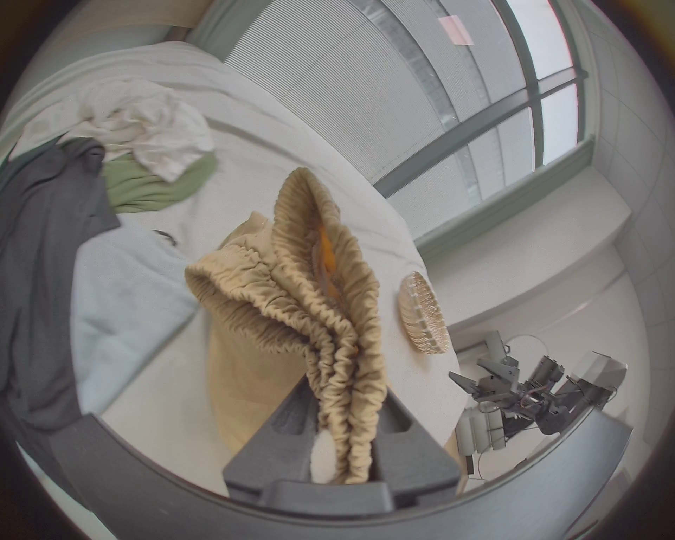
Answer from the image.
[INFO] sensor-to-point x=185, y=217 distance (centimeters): 19
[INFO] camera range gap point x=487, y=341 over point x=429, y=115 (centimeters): 71
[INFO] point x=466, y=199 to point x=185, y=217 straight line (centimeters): 192
